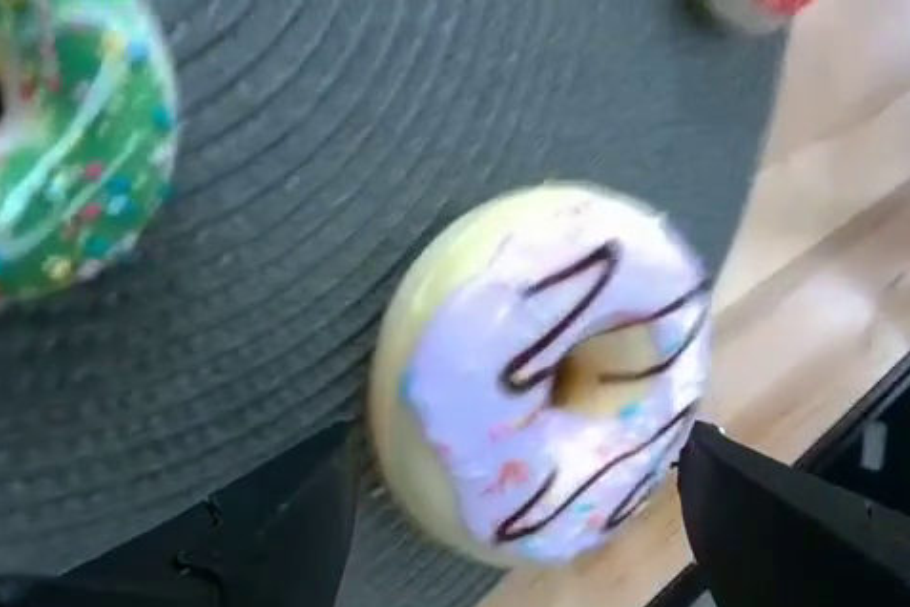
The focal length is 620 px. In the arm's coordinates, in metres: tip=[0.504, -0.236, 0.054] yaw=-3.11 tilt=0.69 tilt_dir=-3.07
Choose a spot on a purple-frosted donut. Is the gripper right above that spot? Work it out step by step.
Purple-frosted donut: pixel (546, 397)
Going straight down, the gripper lands at: (487, 435)
Gap right in the image ≈ 0.016 m
Gap up in the image ≈ 0.003 m
Image right, in the arm's axes = (cos(yaw), sin(yaw)) = (cos(-3.11), sin(-3.11)) = (-1.000, -0.032)
Image up, in the arm's axes = (-sin(yaw), cos(yaw)) = (0.032, -1.000)
Move = gap right * image right + gap up * image up = 0.016 * (-1.000, -0.032) + 0.003 * (0.032, -1.000) = (-0.016, -0.004) m
Goal = tip + move = (0.504, -0.236) + (-0.016, -0.004) = (0.488, -0.240) m
Length of the move = sqrt((-0.016)^2 + (-0.004)^2) = 0.016 m
Lined up (within 0.02 m)? 0.016 < 0.02, so yes
